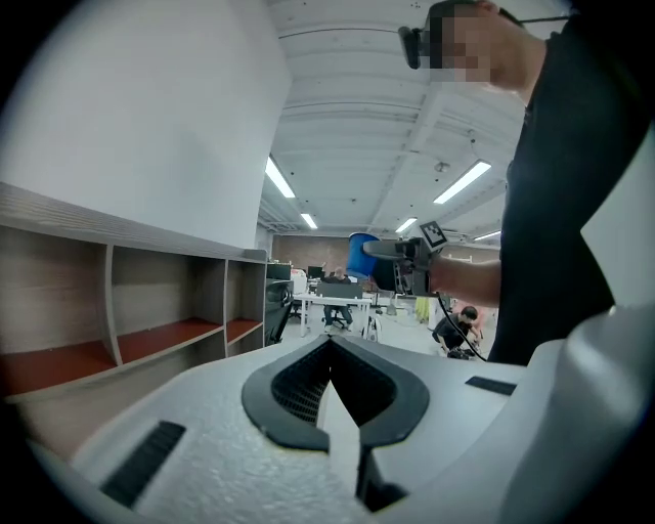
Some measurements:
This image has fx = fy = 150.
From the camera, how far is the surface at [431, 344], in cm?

The surface at [431, 344] sits about 241.2 cm away.

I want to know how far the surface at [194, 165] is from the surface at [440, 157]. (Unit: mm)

~2802 mm

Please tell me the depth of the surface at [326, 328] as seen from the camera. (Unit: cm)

The depth is 313.5 cm.

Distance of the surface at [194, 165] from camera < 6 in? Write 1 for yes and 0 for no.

0

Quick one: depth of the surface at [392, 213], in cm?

About 404.9 cm.

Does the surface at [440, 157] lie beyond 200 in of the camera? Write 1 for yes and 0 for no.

0

